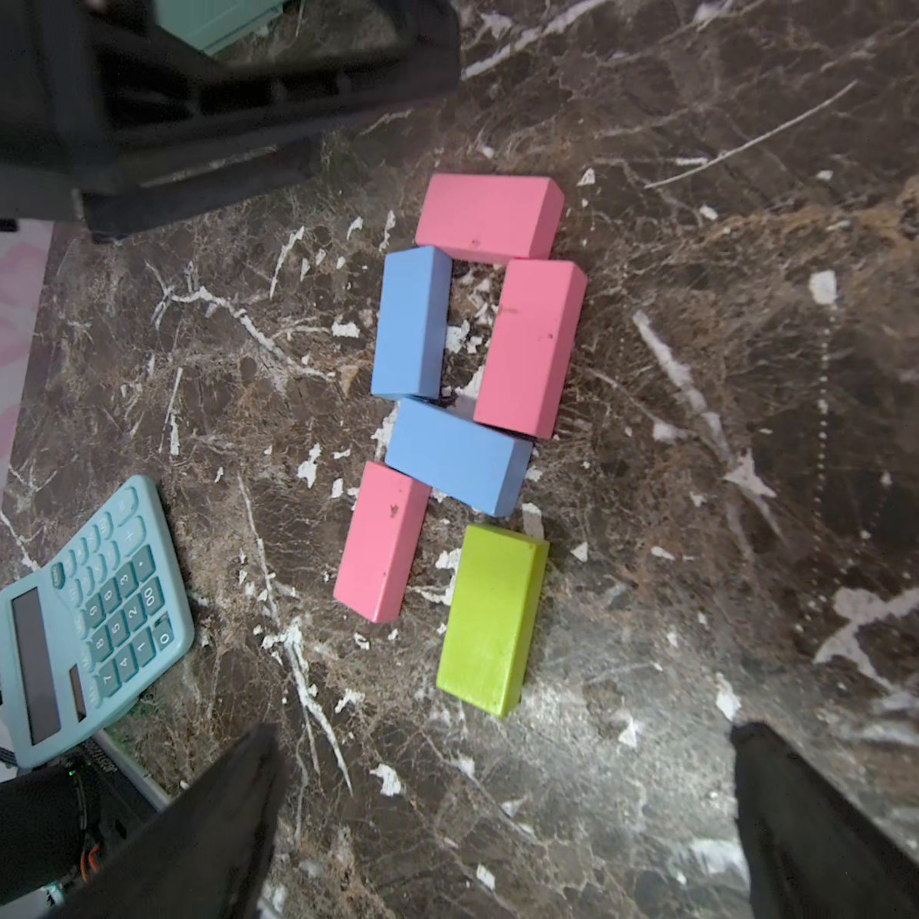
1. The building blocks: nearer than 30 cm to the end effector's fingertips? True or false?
true
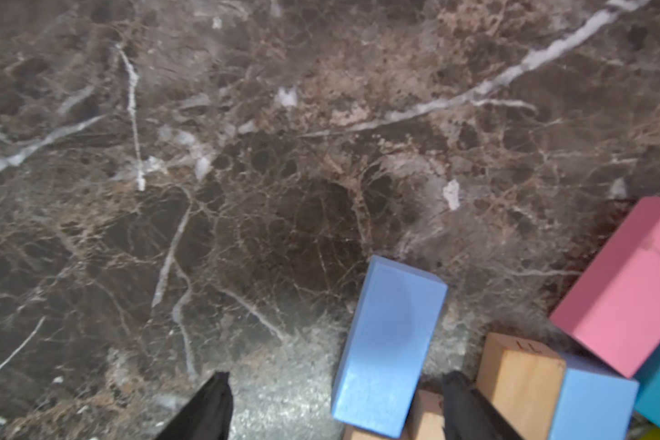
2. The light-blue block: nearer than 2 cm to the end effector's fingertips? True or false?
false
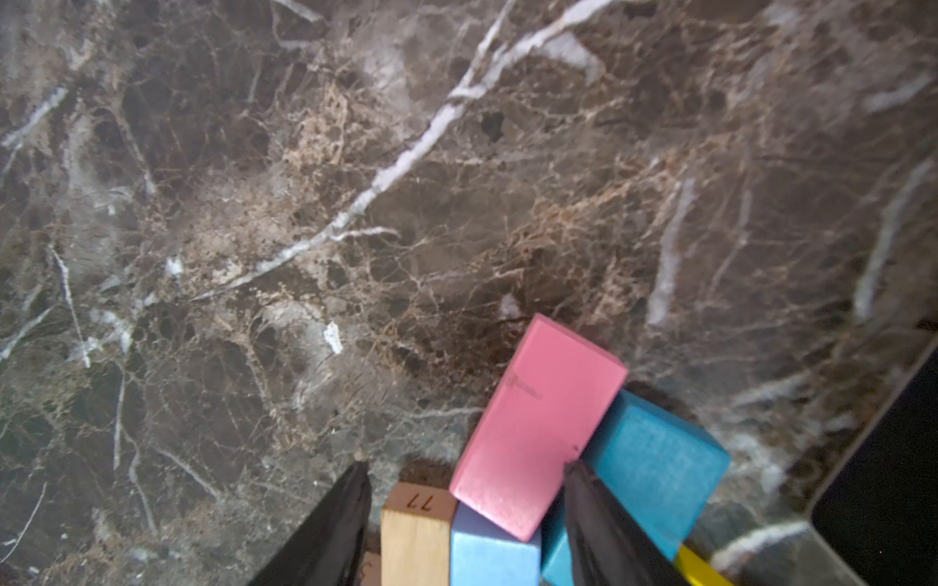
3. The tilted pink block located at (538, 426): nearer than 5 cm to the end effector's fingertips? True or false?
true
